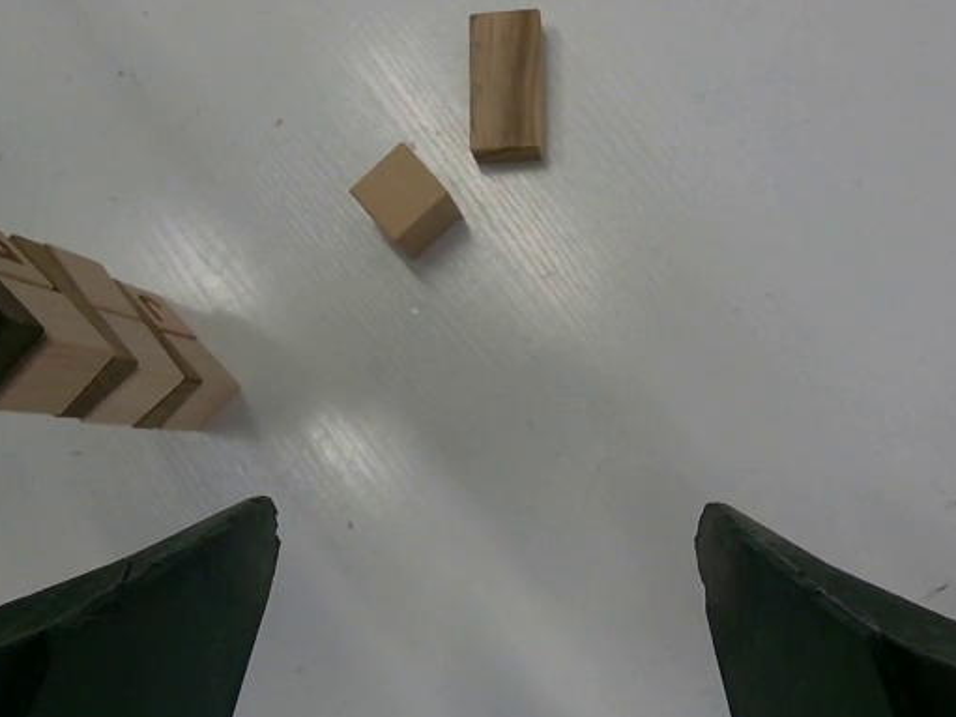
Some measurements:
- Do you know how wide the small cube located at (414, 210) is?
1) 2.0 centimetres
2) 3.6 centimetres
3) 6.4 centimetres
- 2
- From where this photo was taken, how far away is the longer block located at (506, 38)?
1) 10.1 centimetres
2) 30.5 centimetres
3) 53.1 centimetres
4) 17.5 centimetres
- 2
